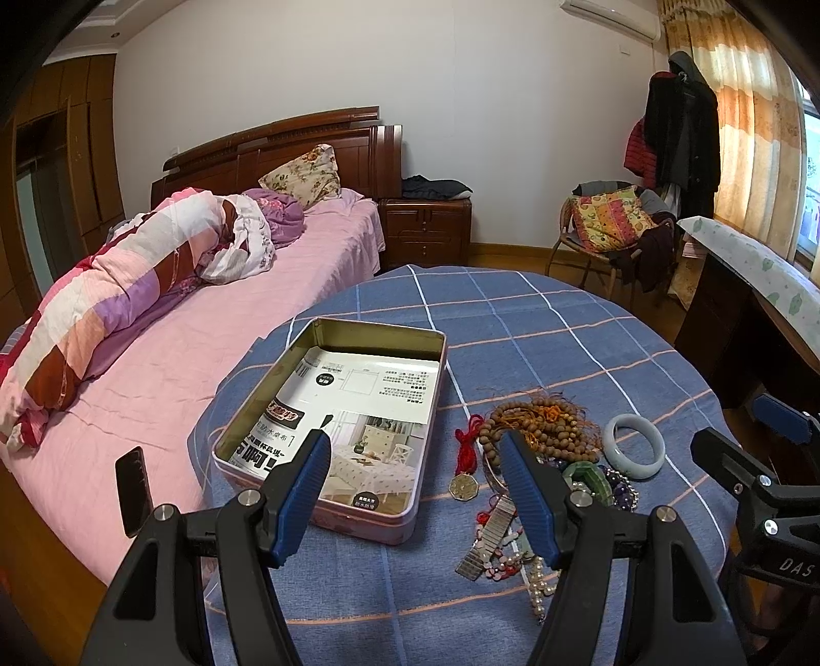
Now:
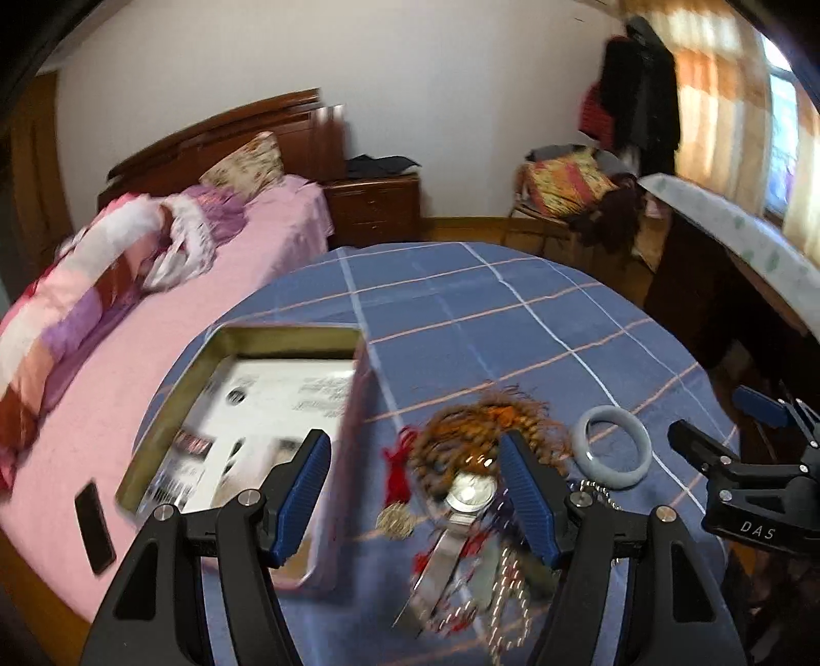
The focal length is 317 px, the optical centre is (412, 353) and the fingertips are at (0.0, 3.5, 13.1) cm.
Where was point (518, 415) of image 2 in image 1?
[562, 412]
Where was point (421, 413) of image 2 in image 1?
[484, 407]
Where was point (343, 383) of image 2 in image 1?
[423, 377]
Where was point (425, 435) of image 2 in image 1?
[489, 422]
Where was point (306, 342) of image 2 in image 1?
[390, 342]
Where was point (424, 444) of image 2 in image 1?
[490, 428]
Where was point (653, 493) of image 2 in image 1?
[663, 488]
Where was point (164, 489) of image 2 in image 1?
[256, 448]
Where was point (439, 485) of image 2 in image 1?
[499, 461]
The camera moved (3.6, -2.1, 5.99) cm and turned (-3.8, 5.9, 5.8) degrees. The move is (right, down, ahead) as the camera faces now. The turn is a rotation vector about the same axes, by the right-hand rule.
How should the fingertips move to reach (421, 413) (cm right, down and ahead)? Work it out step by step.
Match in image 1: (484, 407)
Lens distortion: small
Corrected for the turn = (484, 407) rotated by (3.8, -5.9, -5.8) degrees = (454, 379)
Shift in y = 379 - 413 = -34 px
Pixels from centre = 379 - 353 = 26 px
Depth = (focal length * move down - pixels from centre * move ahead) / shift = (317 * (-2.1) - 26 * 5.99) / (-34) = (-665.7 - 155.74) / (-34) = -821.44 / (-34) = 24.2 cm
Right of the camera = (x - centre x) * depth / focal length = (421 - 412) * 24.2 / 317 = 0.7 cm
Down from the camera = (y - centre y) * depth / focal length = (413 - 353) * 24.2 / 317 = 4.6 cm
From the fingertips = (right, down, depth) - fingertips = (0.7, 4.6, 24.2) - (0.0, 3.5, 13.1) = (0.7, 1.1, 11.1) cm
Would closing now pinch that exact spot? no
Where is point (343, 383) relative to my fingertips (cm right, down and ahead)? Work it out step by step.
Match in image 1: (423, 377)
Lens distortion: small
Corrected for the turn = (423, 377) rotated by (3.8, -5.9, -5.8) degrees = (392, 356)
Shift in x = 392 - 343 = 49 px
Pixels from centre = 392 - 412 = -20 px
Depth = (focal length * move right - pixels from centre * move ahead) / shift = (317 * 3.6 - (-20) * 5.99) / 49 = (1141.2 - (-119.8)) / 49 = 1261 / 49 = 25.7 cm
Right of the camera = (x - centre x) * depth / focal length = (343 - 412) * 25.7 / 317 = -5.6 cm
Down from the camera = (y - centre y) * depth / focal length = (383 - 353) * 25.7 / 317 = 2.4 cm
From the fingertips = (right, down, depth) - fingertips = (-5.6, 2.4, 25.7) - (0.0, 3.5, 13.1) = (-5.6, -1.1, 12.6) cm
Would closing now pinch that exact spot? no
